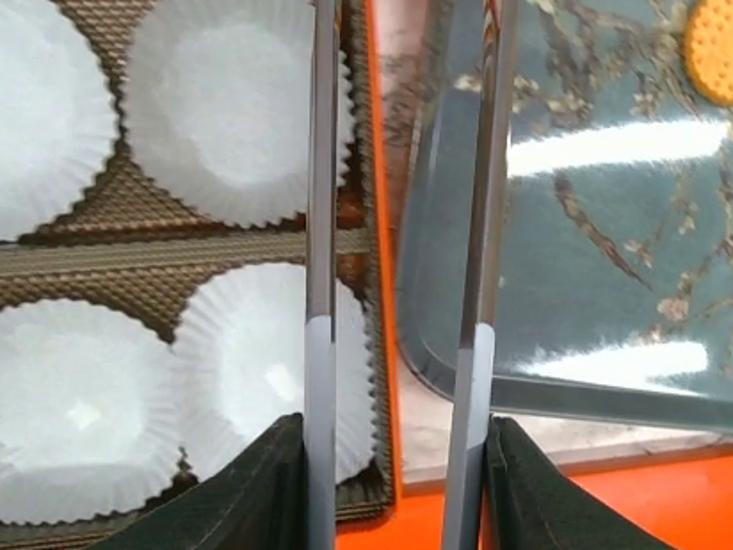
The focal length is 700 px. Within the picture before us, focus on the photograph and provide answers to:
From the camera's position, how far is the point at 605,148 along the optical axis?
0.29 metres

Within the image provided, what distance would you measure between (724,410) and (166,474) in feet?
0.82

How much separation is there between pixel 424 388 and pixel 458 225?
0.07 metres

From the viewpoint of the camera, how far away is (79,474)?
11.34 inches

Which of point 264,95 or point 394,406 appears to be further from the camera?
point 264,95

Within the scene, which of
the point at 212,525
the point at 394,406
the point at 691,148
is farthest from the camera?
the point at 691,148

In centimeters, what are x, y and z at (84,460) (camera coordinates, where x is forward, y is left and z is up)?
(29.0, 11.5, -7.6)

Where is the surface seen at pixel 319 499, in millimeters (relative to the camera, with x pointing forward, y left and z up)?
(119, 8, -39)

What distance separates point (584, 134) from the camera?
0.29 meters

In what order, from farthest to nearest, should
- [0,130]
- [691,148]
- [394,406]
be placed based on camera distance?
1. [691,148]
2. [0,130]
3. [394,406]

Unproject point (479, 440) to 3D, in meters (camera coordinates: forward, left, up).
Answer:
(0.120, -0.020, -0.029)

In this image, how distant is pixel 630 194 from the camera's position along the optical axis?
0.30 meters

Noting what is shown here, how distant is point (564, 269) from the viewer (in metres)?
0.30

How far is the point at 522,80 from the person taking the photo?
0.948 ft

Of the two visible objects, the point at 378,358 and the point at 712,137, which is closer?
the point at 378,358

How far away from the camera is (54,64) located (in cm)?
26.9

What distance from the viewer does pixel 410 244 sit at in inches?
11.32

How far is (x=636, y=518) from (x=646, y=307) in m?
0.11

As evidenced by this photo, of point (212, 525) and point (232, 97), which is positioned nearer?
point (212, 525)

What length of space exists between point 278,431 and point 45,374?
192 millimetres

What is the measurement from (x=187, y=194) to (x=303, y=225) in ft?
0.14

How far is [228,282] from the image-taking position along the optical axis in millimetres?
281

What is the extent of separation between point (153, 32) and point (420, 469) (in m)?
0.20
